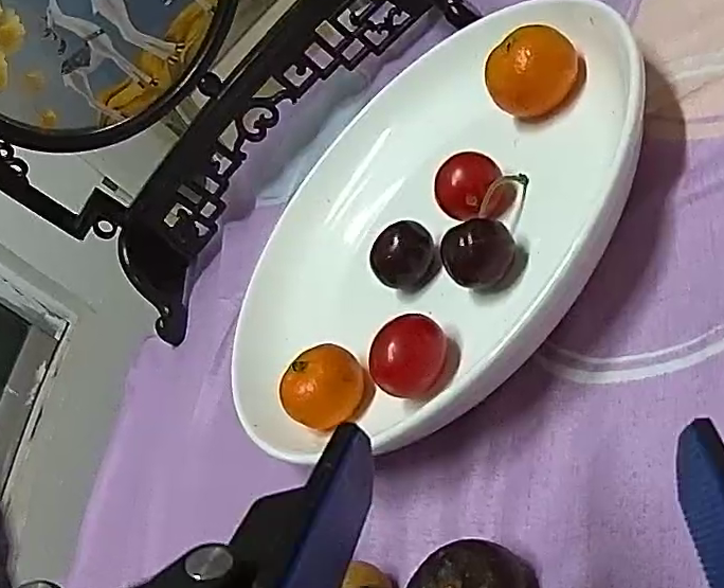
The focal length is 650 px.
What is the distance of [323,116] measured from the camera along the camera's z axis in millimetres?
565

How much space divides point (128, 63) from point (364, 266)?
0.990 feet

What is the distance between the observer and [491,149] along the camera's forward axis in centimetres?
31.8

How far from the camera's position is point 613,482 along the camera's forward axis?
0.581 feet

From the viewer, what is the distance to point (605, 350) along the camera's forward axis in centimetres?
20.5

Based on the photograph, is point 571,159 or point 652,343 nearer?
point 652,343

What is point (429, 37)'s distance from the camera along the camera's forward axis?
499mm

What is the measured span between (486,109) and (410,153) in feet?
0.189

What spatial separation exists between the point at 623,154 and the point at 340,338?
0.187 meters

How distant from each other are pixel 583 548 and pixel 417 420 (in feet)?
0.215

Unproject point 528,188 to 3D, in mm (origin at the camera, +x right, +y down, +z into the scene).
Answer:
(72, -46, 276)

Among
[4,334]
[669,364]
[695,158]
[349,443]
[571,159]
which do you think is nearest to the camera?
[349,443]

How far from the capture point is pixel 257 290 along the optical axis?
1.268 feet

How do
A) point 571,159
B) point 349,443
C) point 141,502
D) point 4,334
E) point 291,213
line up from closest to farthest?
point 349,443 → point 571,159 → point 291,213 → point 141,502 → point 4,334

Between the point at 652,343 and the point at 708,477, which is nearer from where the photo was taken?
the point at 708,477

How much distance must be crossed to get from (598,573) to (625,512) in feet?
0.065

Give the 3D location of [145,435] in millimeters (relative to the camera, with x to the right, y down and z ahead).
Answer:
(-191, 120, 534)

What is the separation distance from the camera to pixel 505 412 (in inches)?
8.93

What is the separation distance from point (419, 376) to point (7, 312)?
145.4cm

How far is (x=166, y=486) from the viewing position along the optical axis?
0.443 metres

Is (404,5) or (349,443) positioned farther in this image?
(404,5)

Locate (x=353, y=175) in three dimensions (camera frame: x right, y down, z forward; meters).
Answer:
(-0.007, -0.073, 0.404)

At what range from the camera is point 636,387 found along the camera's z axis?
0.613 feet
